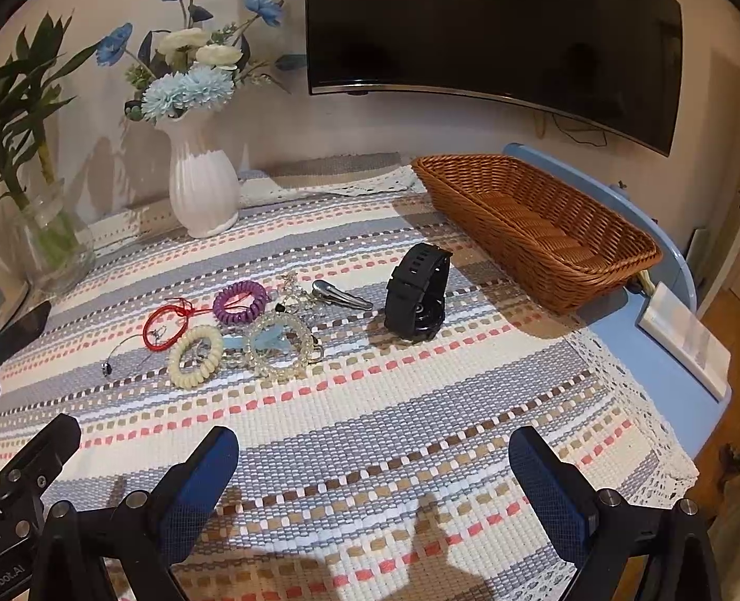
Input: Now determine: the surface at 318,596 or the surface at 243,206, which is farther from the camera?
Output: surface at 243,206
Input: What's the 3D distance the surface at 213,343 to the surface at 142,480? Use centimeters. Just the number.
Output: 11.8
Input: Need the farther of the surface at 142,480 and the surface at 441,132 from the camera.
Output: surface at 441,132
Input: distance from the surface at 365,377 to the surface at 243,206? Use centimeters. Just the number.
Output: 34.6
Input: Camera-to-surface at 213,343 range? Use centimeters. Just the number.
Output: 22.7
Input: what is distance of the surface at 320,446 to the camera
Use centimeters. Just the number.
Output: 17.8
